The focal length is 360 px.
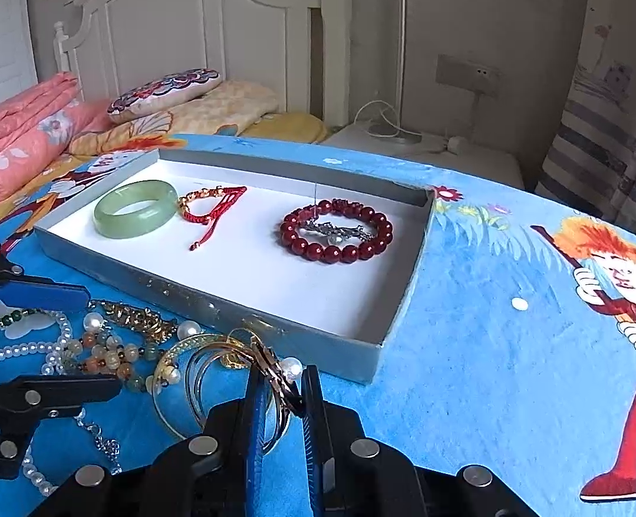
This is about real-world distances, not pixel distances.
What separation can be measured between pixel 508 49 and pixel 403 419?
3.449 feet

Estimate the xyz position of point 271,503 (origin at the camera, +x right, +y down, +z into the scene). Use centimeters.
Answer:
(-1.7, 10.0, 12.4)

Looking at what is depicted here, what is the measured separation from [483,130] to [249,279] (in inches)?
38.91

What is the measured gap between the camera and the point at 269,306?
0.214m

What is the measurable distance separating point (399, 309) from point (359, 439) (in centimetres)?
9.5

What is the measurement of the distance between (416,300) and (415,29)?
0.976 m

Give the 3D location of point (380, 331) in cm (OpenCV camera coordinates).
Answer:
(3.5, 4.0, 19.9)

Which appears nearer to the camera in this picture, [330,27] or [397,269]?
[397,269]

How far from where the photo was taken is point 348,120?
1.099m

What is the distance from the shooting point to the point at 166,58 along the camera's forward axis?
1180mm

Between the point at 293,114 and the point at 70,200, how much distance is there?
0.908m

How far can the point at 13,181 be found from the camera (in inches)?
30.43

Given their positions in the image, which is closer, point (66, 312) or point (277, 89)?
point (66, 312)

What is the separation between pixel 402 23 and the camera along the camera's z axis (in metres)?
0.811

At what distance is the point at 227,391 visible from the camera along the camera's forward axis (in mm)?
168

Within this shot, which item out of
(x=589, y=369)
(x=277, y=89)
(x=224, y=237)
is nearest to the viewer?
(x=589, y=369)

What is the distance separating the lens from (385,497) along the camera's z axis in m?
0.060

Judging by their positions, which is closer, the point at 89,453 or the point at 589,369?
the point at 89,453

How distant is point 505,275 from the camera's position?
0.815 feet

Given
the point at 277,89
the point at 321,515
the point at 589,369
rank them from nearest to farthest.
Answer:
the point at 321,515
the point at 589,369
the point at 277,89

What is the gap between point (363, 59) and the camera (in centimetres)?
98.7

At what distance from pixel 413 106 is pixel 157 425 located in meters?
1.080

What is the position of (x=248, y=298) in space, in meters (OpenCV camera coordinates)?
(-0.042, 0.024, 0.219)
